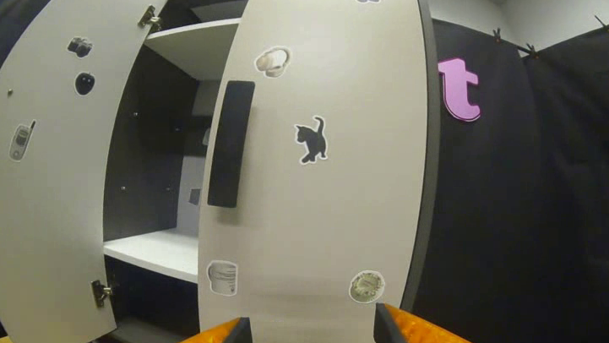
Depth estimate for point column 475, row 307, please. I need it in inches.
28.8 inches
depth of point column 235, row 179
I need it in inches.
10.5 inches
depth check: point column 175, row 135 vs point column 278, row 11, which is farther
point column 175, row 135
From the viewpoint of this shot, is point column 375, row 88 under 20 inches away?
yep
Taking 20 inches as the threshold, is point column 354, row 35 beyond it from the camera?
nope
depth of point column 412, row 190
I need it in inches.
11.0 inches
